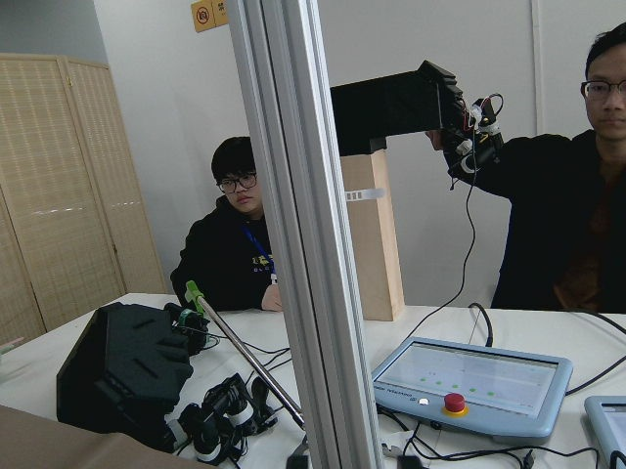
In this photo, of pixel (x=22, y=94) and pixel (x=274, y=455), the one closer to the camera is pixel (x=274, y=455).
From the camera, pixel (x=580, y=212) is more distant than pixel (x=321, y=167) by 885 mm.
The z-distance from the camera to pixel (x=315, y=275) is 359 mm.
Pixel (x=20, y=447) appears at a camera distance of 635 mm.
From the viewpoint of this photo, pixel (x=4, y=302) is 1729 mm away.
